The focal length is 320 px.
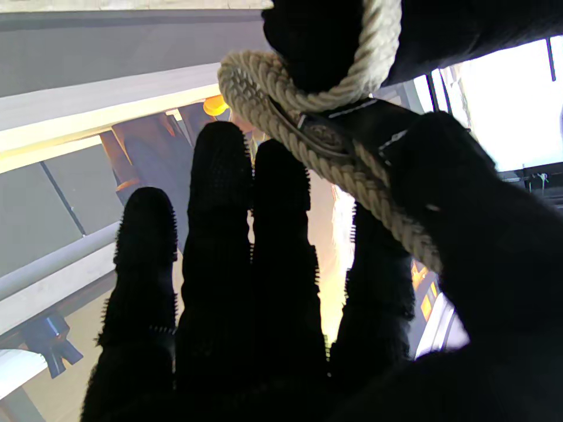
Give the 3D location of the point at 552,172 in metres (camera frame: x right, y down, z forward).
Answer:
(3.289, -0.474, 3.972)

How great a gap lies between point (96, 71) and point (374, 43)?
386 millimetres

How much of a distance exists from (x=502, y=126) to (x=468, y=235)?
13.971ft

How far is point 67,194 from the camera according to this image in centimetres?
32.2

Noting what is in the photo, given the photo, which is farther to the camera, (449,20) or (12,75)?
(12,75)

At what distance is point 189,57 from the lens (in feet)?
1.515

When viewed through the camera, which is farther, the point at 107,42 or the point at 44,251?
the point at 107,42

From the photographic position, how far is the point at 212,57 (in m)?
0.492

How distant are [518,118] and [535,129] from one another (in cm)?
25.8

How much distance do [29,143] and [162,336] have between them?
0.318 m

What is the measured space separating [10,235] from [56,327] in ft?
0.318

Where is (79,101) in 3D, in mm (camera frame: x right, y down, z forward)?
(-225, -123, 347)

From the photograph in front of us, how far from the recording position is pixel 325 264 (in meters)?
0.598

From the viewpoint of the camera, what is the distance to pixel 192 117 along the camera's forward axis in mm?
444

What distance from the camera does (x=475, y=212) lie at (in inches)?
2.54

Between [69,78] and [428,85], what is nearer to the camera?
[69,78]

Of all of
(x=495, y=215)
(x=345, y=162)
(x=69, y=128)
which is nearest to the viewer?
(x=495, y=215)

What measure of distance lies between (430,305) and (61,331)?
2.927 ft

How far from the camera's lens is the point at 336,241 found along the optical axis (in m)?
0.633

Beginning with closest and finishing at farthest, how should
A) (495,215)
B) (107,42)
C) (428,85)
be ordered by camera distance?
(495,215) < (107,42) < (428,85)

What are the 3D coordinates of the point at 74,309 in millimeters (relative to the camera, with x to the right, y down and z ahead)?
(-206, 97, 308)

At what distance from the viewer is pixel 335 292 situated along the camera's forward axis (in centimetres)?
60.1

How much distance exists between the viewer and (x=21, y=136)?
0.305m
